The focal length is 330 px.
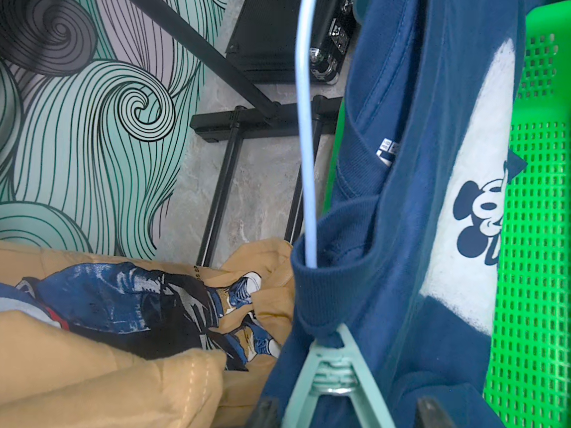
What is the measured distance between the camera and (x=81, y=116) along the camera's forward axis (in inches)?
23.50

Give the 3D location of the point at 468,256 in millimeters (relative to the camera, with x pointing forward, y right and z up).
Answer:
(242, 144, -31)

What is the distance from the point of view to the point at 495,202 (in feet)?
0.766

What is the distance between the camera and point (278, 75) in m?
0.541

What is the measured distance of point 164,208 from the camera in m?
0.702

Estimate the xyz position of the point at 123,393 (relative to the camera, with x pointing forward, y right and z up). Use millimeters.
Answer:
(126, -54, -58)

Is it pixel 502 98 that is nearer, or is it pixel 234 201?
pixel 502 98

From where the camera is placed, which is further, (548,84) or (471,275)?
(548,84)

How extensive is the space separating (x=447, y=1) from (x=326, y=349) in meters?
0.139

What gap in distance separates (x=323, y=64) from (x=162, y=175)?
1.253 feet

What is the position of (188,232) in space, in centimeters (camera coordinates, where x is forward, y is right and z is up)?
(62.2, -16.1, -3.1)

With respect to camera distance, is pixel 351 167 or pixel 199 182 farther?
pixel 199 182

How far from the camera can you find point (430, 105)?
13.1 cm

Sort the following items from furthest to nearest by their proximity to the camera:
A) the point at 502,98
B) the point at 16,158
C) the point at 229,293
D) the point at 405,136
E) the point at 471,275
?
the point at 16,158 > the point at 229,293 > the point at 471,275 > the point at 502,98 > the point at 405,136

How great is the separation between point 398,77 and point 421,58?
1.1 cm

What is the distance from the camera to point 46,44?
55.7 centimetres

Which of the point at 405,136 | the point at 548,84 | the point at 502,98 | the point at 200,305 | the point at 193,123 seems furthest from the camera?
the point at 193,123

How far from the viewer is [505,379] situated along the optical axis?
0.904 feet

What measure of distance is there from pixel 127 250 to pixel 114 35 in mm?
341

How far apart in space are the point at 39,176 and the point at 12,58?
0.494ft

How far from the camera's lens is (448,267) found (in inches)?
9.47

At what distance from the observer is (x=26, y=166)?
0.551m
